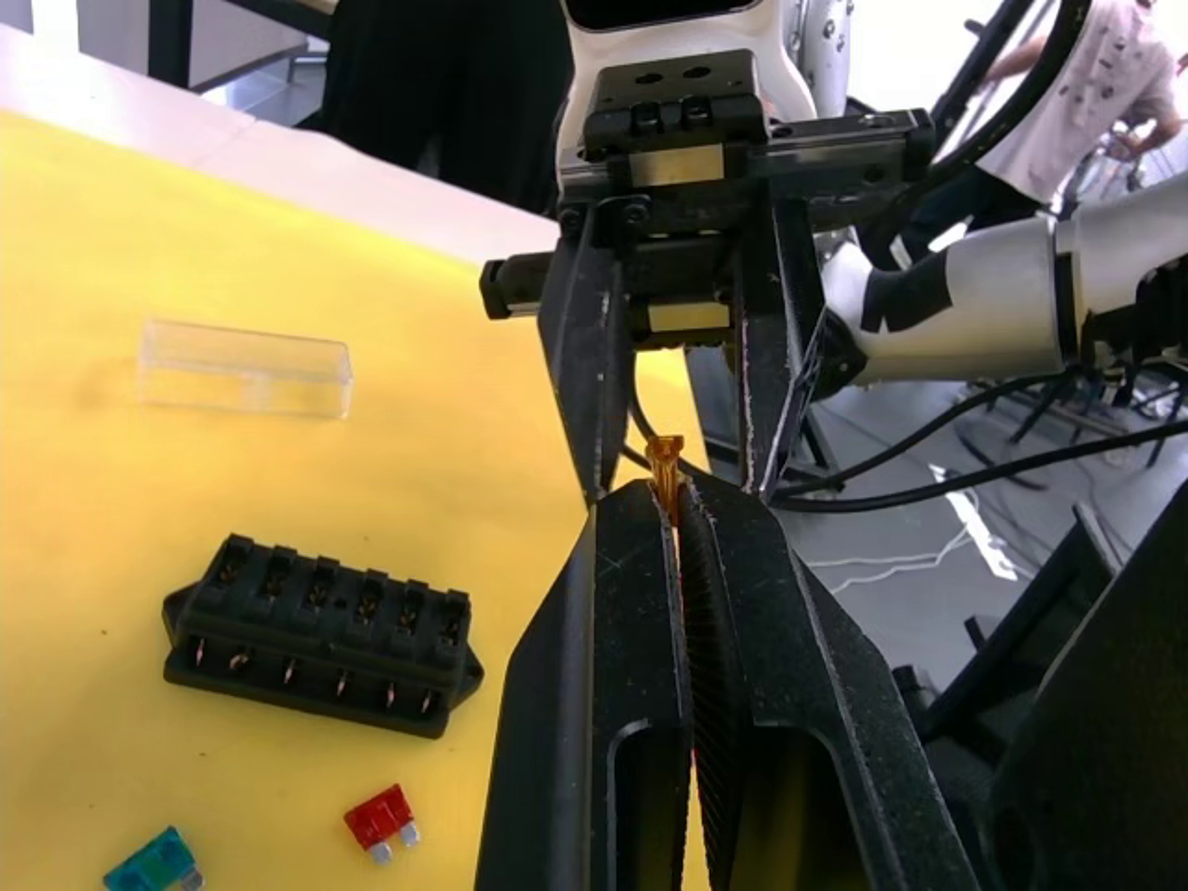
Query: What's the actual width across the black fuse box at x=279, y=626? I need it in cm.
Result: 4.8
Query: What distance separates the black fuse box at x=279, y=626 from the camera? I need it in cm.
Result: 23.0
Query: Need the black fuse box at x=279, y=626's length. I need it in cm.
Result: 11.0
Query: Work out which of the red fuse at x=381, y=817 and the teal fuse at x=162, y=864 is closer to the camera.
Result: teal fuse
